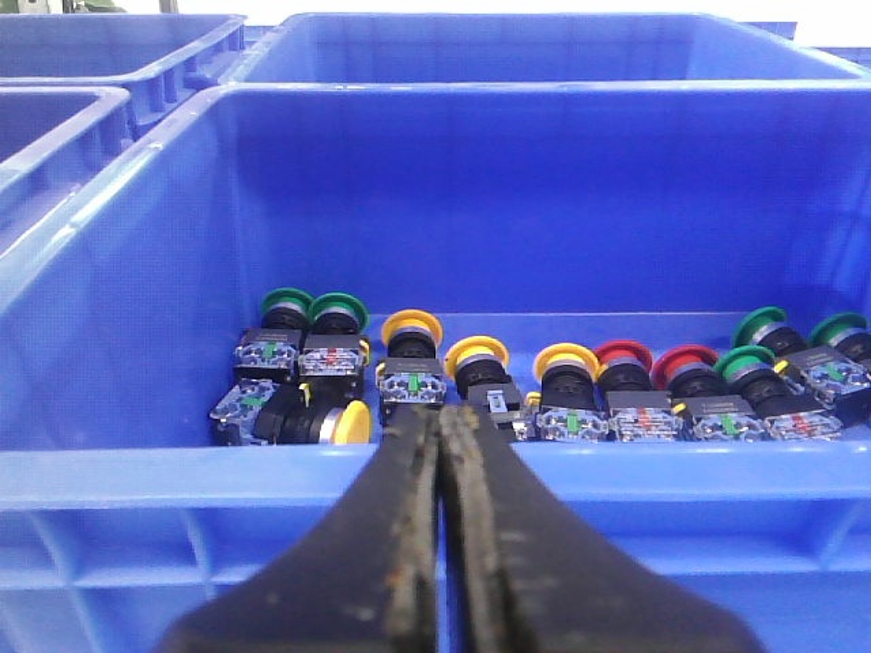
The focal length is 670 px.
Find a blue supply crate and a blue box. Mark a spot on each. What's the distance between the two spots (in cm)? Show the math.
Blue supply crate: pixel (588, 214), depth ~ 44.0 cm
Blue box: pixel (336, 48), depth ~ 68.0 cm
Difference in the image plane ~ 28.1 cm
Depth difference = 68.0 - 44.0 = 24.0 cm
Distance = sqrt(difference in the image plane**2 + depth difference**2) = sqrt(28.1**2 + 24.0**2) = 37.0 cm
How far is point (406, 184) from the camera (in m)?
0.425
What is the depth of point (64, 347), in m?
0.216
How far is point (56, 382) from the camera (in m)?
0.210
